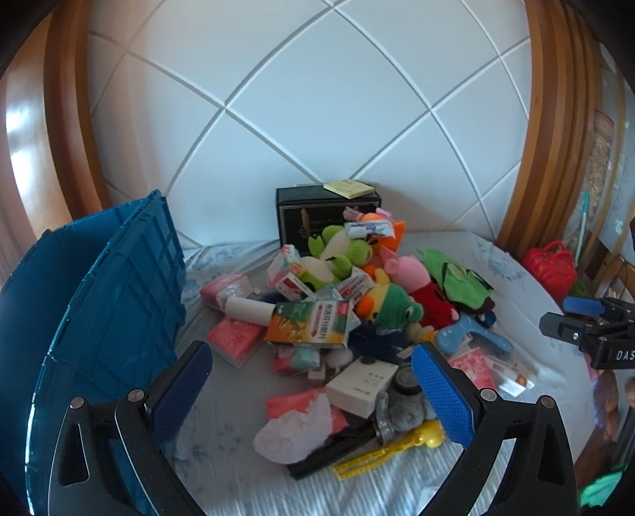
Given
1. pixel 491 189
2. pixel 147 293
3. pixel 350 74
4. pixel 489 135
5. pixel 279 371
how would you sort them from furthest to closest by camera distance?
pixel 491 189, pixel 489 135, pixel 350 74, pixel 279 371, pixel 147 293

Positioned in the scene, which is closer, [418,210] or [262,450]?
[262,450]

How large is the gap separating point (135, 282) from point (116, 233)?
0.078 m

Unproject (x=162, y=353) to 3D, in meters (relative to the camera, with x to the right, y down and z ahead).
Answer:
(-0.237, 0.128, 0.317)

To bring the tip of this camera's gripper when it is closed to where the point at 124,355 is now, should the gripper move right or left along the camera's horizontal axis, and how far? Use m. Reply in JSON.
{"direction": "left", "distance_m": 0.230}

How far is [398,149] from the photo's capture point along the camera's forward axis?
25.61 inches

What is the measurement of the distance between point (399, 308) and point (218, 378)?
372 mm

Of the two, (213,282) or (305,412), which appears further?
(213,282)

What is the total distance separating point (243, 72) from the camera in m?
0.464

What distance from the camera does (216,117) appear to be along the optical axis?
0.535 metres

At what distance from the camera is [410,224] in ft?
2.720

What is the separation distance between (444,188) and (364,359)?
676 millimetres

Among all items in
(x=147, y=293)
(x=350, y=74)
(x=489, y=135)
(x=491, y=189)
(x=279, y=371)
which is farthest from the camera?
(x=491, y=189)

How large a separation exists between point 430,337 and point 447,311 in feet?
0.236

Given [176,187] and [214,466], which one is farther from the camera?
[176,187]

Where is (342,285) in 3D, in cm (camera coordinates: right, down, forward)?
(5.9, 2.8, 48.9)

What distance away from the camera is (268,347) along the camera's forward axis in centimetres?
48.7

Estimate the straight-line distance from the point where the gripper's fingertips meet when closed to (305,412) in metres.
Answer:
0.258

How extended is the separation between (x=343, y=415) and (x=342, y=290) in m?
0.244

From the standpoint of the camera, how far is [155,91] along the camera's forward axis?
437mm

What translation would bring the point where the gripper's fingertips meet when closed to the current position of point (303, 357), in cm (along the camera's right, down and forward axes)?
(-1.5, 10.7, 25.9)

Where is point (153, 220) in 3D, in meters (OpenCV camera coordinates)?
(-0.275, -0.089, 0.352)

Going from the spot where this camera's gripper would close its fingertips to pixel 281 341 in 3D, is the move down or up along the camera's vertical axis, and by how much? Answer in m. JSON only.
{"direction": "down", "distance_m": 0.084}

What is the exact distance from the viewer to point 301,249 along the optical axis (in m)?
0.687

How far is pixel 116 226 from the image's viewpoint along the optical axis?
0.402 metres

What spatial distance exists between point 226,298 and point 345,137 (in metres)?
0.532

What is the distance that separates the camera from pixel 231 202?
709 millimetres
